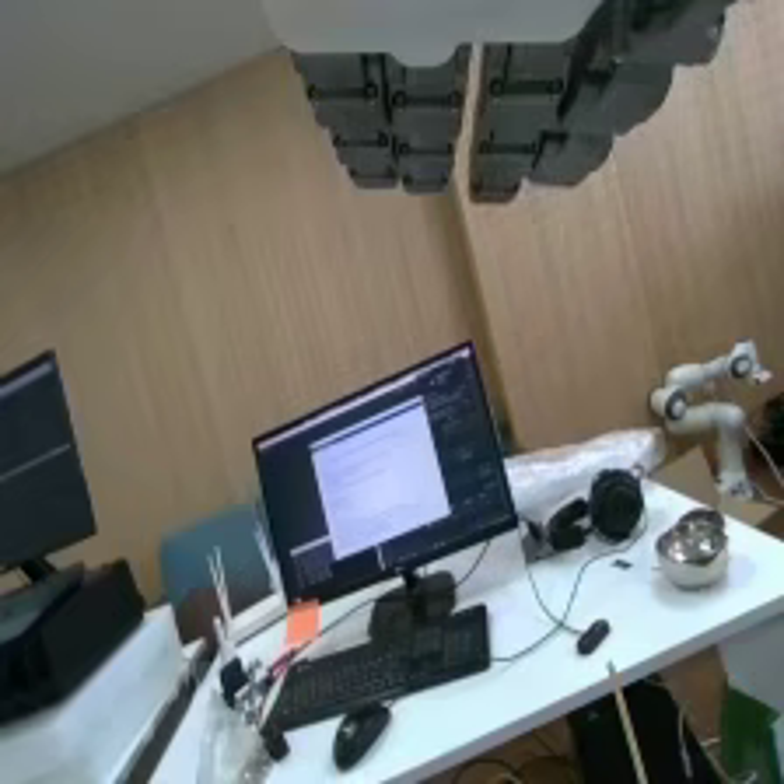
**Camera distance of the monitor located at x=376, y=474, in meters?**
Looks like 1.075 m.

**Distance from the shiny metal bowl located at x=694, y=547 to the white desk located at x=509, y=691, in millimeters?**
Straight line: 366 mm.

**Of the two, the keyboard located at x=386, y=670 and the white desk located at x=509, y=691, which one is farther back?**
The keyboard is farther.

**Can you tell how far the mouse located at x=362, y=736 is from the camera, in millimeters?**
The mouse located at x=362, y=736 sits about 756 mm away.

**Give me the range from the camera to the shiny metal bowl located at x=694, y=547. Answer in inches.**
Around 31.6 in.

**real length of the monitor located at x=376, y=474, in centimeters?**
That's around 53.6 cm.

